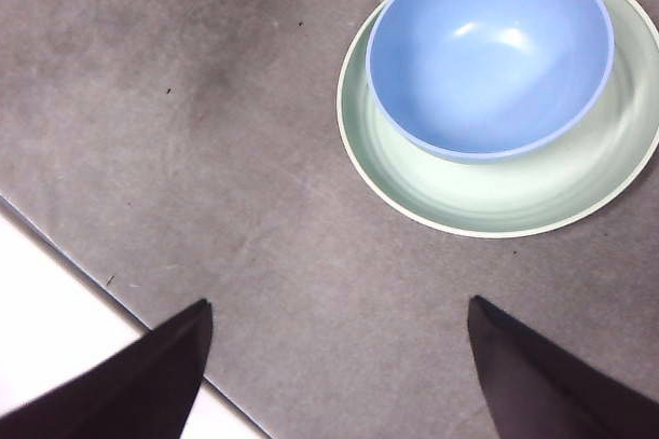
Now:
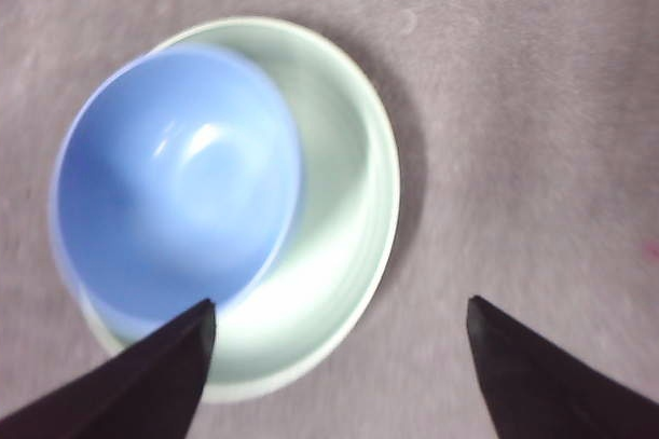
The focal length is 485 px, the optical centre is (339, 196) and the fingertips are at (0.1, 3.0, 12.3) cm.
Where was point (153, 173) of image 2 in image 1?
[438, 47]
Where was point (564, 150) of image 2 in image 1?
out of view
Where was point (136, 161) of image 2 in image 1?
[431, 33]
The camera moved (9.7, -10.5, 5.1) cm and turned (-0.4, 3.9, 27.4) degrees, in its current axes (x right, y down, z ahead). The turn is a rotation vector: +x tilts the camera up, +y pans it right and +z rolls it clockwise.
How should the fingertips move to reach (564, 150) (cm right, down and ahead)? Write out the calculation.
Same point in image 1: out of view, so can't triangulate
Depth ~ 24.1 cm
Right of the camera = (x - centre x) * depth / focal length = (564 - 339) * 24.1 / 485 = 11.2 cm
Down from the camera = (y - centre y) * depth / focal length = (150 - 196) * 24.1 / 485 = -2.3 cm
Offset = (right, down, depth) - fingertips = (11.2, -2.3, 24.1) - (0.1, 3.0, 12.3) = (11.1, -5.3, 11.8) cm
Between the fingers? no
